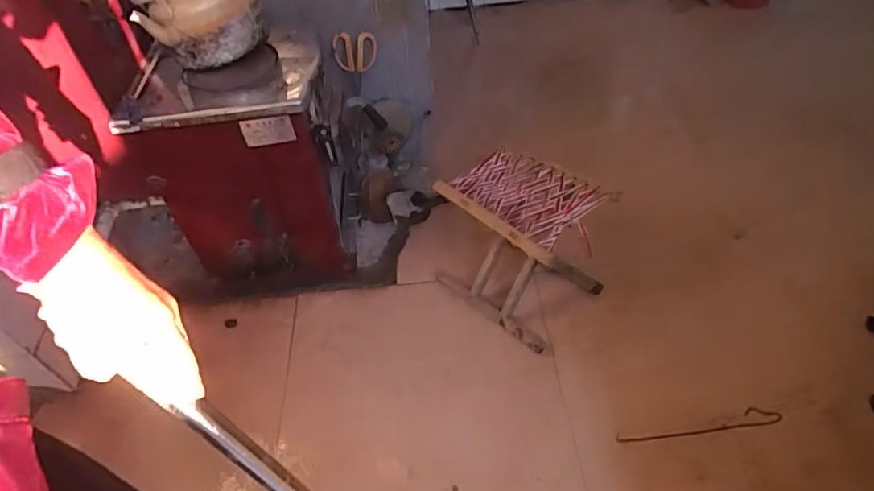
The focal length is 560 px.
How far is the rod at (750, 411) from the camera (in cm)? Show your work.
Opposite edges: (615, 438), (783, 415)
Physical span ≈ 34.1 cm
Apparent span = √((783 − 615)² + (438 − 415)²) = 170 px
Distance = focal length × physical span ÷ apparent span = 560 × 34.1 ÷ 170 = 112.3 cm
